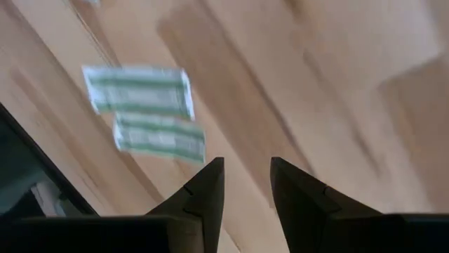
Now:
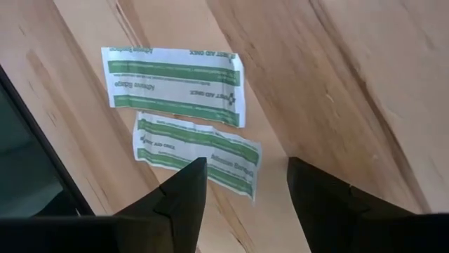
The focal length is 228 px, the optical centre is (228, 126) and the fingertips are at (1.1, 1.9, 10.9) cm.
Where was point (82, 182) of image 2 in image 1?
[70, 173]
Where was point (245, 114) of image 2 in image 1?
[194, 112]
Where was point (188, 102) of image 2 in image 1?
[154, 105]
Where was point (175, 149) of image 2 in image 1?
[147, 139]
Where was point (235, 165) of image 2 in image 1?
[191, 144]
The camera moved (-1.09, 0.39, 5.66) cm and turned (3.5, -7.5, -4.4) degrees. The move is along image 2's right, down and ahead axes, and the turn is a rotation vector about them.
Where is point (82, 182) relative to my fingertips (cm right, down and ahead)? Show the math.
Match in image 1: (70, 173)
Lens distortion: small
With the camera's turn undone = (70, 173) rotated by (-3.5, 7.5, 4.4) degrees = (106, 173)
Parallax in x = 106 - 82 = 24 px
Pixels from centre = 106 - 228 = -122 px
Depth = (focal length · move right - pixels from centre · move ahead) / parallax = (228 · (-1.09) - (-122) · 5.66) / 24 = (-248.52 - (-690.52)) / 24 = 442 / 24 = 18.4 cm
Right of the camera ≈ -12.0 cm
Down from the camera ≈ 4.6 cm
From the fingertips = (right, down, depth) - fingertips = (-12.0, 4.6, 18.4) - (1.1, 1.9, 10.9) = (-13.1, 2.7, 7.5) cm
Would the fingertips close on that exact spot? no
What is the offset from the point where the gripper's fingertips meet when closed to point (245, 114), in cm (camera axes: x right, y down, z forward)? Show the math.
Match in image 1: (194, 112)
Lens distortion: small
With the camera's turn undone = (194, 112) rotated by (-3.5, 7.5, 4.4) degrees = (225, 125)
Parallax in x = 225 - 245 = -20 px
Pixels from centre = 225 - 228 = -3 px
Depth = (focal length · move right - pixels from centre · move ahead) / parallax = (228 · (-1.09) - (-3) · 5.66) / (-20) = (-248.52 - (-16.98)) / (-20) = -231.54 / (-20) = 11.6 cm
Right of the camera = (x - centre x) · depth / focal length = (245 - 228) · 11.6 / 228 = 0.9 cm
Down from the camera = (y - centre y) · depth / focal length = (114 - 126) · 11.6 / 228 = -0.6 cm
From the fingertips = (right, down, depth) - fingertips = (0.9, -0.6, 11.6) - (1.1, 1.9, 10.9) = (-0.2, -2.5, 0.7) cm
Would the fingertips close on that exact spot? no
